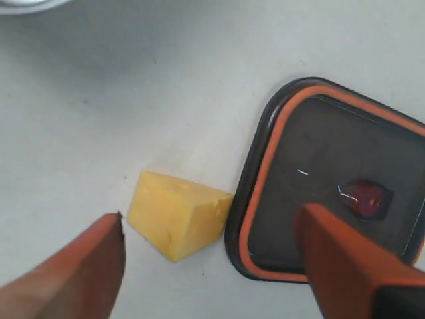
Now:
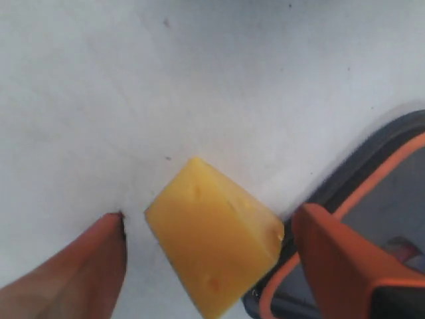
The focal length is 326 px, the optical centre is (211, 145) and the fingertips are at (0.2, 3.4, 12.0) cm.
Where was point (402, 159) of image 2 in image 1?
[284, 121]
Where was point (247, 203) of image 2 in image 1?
[184, 185]
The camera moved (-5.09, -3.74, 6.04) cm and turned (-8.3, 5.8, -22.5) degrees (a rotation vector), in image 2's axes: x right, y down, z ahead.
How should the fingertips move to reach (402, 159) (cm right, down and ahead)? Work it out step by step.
Same point in image 1: (284, 121)
Lens distortion: small
Without the rotation = (284, 121) rotated by (8.3, -5.8, 22.5) degrees = (264, 98)
Parallax in x = 264 − 402 = -138 px
Pixels from centre = 264 − 211 = 53 px
Depth = (focal length × move right − pixels from centre × move ahead) / parallax = (326 × (-5.09) − 53 × 6.04) / (-138) = (-1659.34 − 320.12) / (-138) = -1979.46 / (-138) = 14.3 cm
Right of the camera = (x − centre x) × depth / focal length = (402 − 211) × 14.3 / 326 = 8.4 cm
Down from the camera = (y − centre y) × depth / focal length = (159 − 145) × 14.3 / 326 = 0.6 cm
Offset = (right, down, depth) − fingertips = (8.4, 0.6, 14.3) − (0.2, 3.4, 12.0) = (8.2, -2.8, 2.3) cm
Between the fingers? no
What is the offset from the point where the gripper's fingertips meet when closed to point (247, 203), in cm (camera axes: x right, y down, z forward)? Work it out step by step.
Same point in image 1: (184, 185)
Lens distortion: small
Without the rotation = (184, 185) rotated by (8.3, -5.8, 22.5) degrees = (147, 119)
Parallax in x = 147 − 247 = -100 px
Pixels from centre = 147 − 211 = -64 px
Depth = (focal length × move right − pixels from centre × move ahead) / parallax = (326 × (-5.09) − (-64) × 6.04) / (-100) = (-1659.34 − (-386.56)) / (-100) = -1272.78 / (-100) = 12.7 cm
Right of the camera = (x − centre x) × depth / focal length = (247 − 211) × 12.7 / 326 = 1.4 cm
Down from the camera = (y − centre y) × depth / focal length = (203 − 145) × 12.7 / 326 = 2.3 cm
Offset = (right, down, depth) − fingertips = (1.4, 2.3, 12.7) − (0.2, 3.4, 12.0) = (1.2, -1.1, 0.7) cm
Between the fingers? maybe
